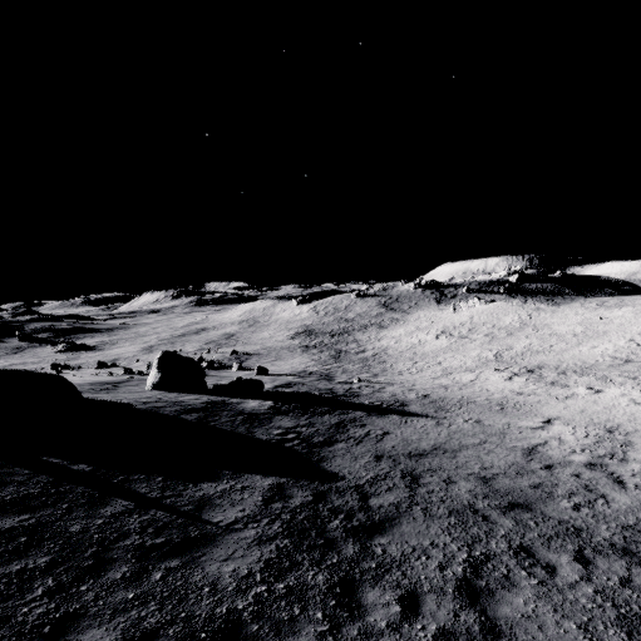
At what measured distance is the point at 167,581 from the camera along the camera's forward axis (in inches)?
250

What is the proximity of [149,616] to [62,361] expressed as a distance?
285 feet

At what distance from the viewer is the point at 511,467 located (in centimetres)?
1338

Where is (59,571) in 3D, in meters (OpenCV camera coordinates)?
(-4.18, 4.05, 6.25)

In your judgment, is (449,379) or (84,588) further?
(449,379)

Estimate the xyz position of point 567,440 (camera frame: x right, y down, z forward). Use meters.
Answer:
(9.94, 4.93, 16.11)

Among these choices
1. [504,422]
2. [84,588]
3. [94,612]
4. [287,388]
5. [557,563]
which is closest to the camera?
[94,612]

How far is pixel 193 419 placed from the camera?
16.6 metres

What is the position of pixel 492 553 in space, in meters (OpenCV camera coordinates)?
(3.52, 4.82, 8.11)

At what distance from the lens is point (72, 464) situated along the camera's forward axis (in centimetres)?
1044

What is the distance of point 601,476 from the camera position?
41.1 feet

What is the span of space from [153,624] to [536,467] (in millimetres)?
12487

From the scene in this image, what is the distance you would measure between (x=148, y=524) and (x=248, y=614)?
3.26 metres

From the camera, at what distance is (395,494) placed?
10740 millimetres

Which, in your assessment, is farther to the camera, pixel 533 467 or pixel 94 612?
pixel 533 467

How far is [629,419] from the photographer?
18.3 meters

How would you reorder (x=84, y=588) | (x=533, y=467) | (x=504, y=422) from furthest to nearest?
(x=504, y=422) → (x=533, y=467) → (x=84, y=588)

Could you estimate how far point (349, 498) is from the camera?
10.3 metres

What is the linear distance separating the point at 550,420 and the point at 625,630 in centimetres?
1444

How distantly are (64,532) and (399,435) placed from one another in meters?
12.3

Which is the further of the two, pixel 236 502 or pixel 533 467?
pixel 533 467

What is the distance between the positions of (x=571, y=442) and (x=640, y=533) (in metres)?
7.17

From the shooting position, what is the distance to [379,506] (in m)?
10.0
